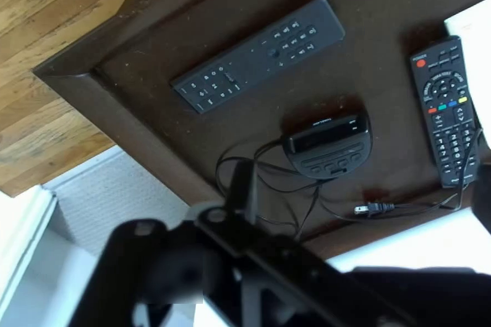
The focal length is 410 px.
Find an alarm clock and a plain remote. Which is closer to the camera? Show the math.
Alarm clock: pixel (331, 150), depth ≈ 43.1 cm
Plain remote: pixel (257, 56), depth ≈ 37.7 cm
Depths: 37.7 < 43.1
Answer: plain remote
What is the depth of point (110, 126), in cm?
42.0
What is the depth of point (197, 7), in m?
0.368
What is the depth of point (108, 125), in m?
0.418
